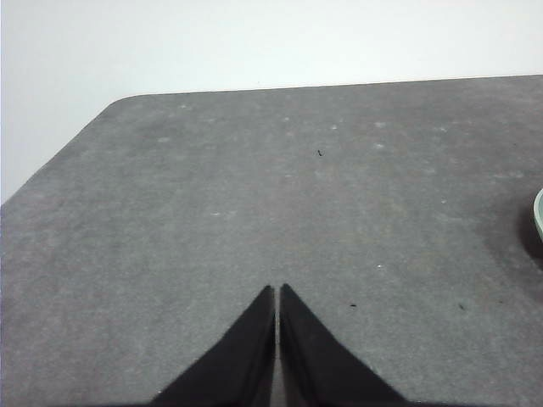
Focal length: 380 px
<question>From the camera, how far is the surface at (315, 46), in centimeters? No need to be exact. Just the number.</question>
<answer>66</answer>
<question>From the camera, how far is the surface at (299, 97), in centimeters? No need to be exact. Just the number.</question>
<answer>66</answer>
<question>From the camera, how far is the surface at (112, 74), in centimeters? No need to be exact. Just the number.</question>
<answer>67</answer>
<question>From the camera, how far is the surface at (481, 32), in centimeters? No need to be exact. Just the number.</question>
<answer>65</answer>
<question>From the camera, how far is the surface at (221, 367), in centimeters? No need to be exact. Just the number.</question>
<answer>8</answer>
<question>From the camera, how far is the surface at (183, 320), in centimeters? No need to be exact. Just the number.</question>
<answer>26</answer>
